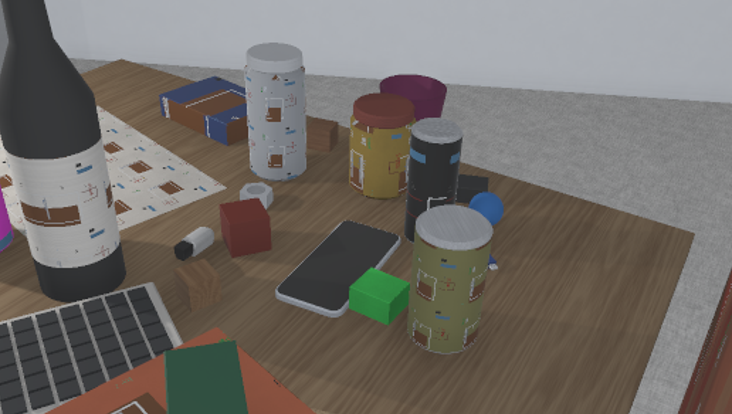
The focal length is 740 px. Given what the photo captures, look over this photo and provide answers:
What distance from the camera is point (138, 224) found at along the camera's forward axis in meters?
0.83

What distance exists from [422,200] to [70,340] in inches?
13.79

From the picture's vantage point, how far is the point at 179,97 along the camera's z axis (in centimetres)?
103.5

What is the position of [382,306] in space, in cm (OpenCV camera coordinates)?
(1.6, 9.3, 68.8)

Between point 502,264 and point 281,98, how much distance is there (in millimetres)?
310

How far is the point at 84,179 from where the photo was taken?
659 millimetres

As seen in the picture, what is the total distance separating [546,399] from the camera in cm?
61.9

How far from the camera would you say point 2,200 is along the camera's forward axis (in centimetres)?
76.3

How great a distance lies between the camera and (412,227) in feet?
2.61

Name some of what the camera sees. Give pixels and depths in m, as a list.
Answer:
- can (448,278): 0.614 m
- jar (275,111): 0.860 m
- nut (257,190): 0.876 m

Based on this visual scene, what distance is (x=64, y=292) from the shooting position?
708mm

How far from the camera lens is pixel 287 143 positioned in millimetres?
885

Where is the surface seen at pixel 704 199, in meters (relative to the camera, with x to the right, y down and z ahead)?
(1.154, -0.028, 2.450)
